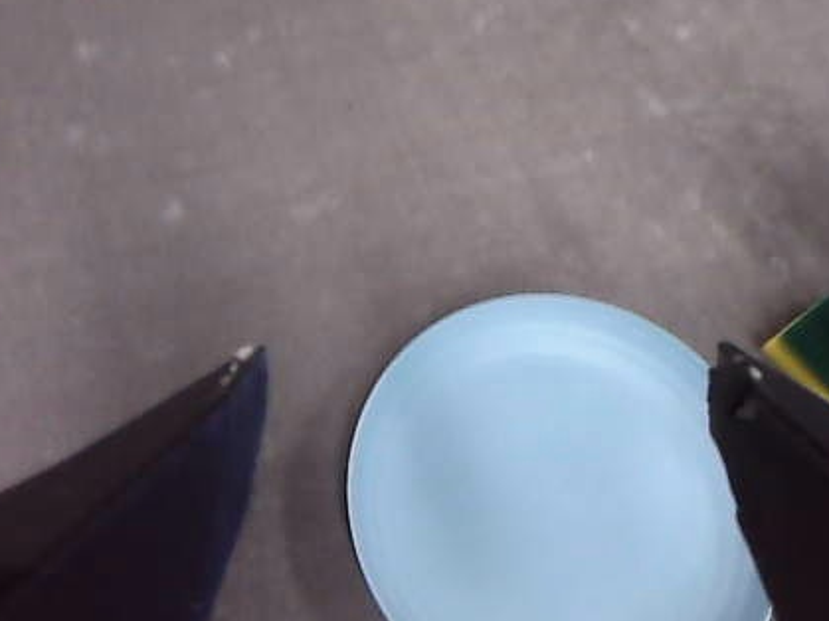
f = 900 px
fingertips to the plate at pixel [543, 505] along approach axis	24.3 cm
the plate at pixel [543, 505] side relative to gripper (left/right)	Right
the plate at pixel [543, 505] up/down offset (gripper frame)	Down 21.6 cm
